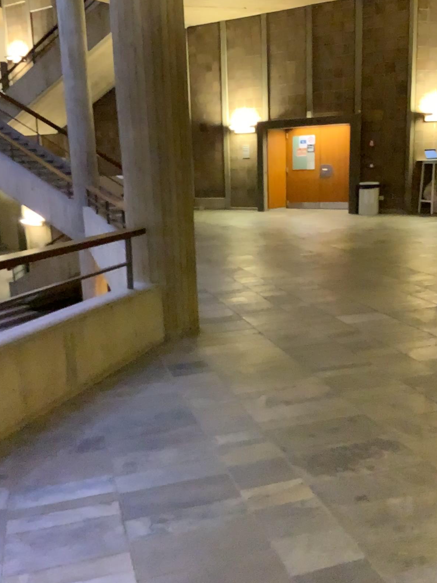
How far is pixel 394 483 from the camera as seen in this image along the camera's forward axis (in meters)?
2.53

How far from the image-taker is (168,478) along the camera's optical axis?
2.64m

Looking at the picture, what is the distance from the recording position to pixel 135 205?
437 cm

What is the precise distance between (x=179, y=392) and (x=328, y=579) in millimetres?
1727

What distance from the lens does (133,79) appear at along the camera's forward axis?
4189 mm

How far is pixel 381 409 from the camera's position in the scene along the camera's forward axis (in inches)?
128

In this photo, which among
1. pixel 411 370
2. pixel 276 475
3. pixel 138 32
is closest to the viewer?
pixel 276 475

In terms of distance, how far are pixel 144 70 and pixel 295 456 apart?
289 cm

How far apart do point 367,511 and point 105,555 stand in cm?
102

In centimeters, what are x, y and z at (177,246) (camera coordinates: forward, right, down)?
(461, -32, -35)

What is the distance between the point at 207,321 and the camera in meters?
4.97

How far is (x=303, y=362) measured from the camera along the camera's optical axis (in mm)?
3998

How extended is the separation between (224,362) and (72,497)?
5.58 ft

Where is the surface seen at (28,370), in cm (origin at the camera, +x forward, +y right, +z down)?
(328, -106, 44)

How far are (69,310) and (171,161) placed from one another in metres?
1.43

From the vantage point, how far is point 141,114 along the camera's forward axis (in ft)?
13.9

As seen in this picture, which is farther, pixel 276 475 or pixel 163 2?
pixel 163 2

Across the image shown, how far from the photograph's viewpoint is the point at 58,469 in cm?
274

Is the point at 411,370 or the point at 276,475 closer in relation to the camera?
the point at 276,475

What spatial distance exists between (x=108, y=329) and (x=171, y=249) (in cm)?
90

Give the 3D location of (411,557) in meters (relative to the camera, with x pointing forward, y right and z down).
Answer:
(2.08, 0.68, 0.94)

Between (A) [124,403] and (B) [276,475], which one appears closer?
(B) [276,475]

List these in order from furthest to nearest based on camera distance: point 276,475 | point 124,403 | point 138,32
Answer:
point 138,32 → point 124,403 → point 276,475
